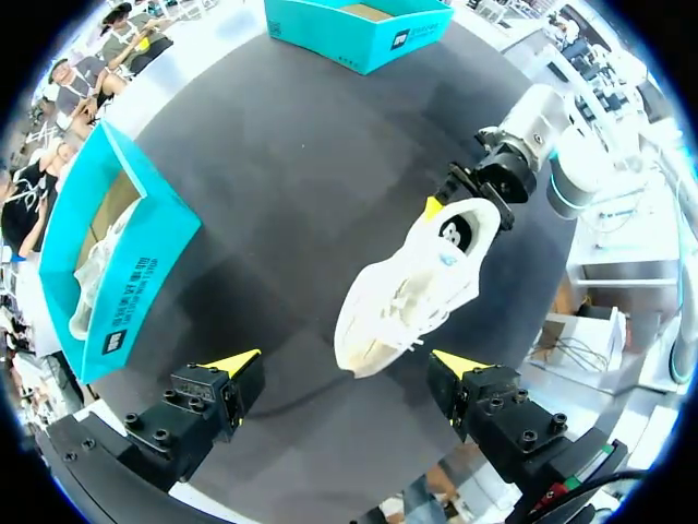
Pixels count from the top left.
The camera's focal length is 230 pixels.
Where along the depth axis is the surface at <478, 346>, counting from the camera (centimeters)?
about 35.0 centimeters
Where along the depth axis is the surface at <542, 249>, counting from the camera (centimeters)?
about 37.6 centimeters
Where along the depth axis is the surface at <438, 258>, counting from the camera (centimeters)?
about 24.5 centimeters
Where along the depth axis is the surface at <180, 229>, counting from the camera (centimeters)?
about 26.6 centimeters
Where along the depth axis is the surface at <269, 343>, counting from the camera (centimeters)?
about 31.5 centimeters
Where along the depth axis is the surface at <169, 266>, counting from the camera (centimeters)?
about 29.0 centimeters
